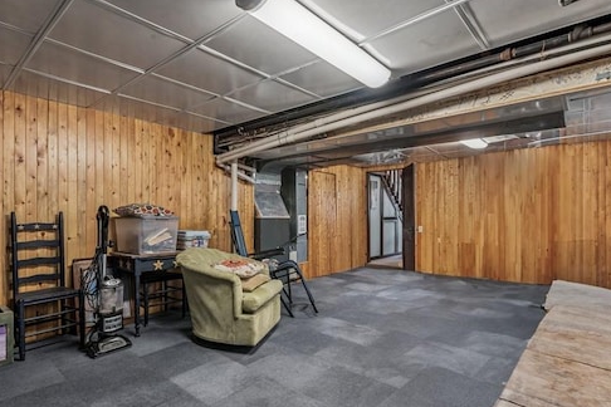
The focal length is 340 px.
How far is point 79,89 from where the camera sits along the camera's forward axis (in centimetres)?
301

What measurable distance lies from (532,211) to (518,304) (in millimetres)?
2177

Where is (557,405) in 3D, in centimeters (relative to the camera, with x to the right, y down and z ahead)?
(74, 60, 104)

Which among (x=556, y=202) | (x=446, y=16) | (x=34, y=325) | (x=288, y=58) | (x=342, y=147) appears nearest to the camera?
(x=446, y=16)

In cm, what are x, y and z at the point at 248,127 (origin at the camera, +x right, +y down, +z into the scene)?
(-74, -95, 432)

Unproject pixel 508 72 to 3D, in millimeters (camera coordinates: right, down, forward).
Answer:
(1377, -892, 2543)

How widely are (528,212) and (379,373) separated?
16.5 feet

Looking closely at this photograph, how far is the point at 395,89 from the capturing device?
122 inches

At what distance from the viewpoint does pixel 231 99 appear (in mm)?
3398

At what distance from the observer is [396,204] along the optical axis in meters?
9.90

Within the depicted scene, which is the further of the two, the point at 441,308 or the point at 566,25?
the point at 441,308

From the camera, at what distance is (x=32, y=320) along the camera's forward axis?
2.82 m

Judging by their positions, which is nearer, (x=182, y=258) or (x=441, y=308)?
(x=182, y=258)

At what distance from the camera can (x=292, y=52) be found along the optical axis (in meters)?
2.47

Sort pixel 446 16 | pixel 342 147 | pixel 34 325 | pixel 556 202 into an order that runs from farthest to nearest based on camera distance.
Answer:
pixel 556 202 > pixel 342 147 > pixel 34 325 > pixel 446 16

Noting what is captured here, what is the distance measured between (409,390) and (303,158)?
3544 millimetres

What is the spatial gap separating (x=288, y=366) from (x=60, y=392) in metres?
1.62

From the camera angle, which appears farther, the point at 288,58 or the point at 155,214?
the point at 155,214

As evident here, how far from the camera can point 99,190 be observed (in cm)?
362

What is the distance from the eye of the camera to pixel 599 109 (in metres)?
3.89

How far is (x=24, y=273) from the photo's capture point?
9.91 feet

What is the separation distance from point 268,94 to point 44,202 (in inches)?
97.0

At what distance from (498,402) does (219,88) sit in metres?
2.96
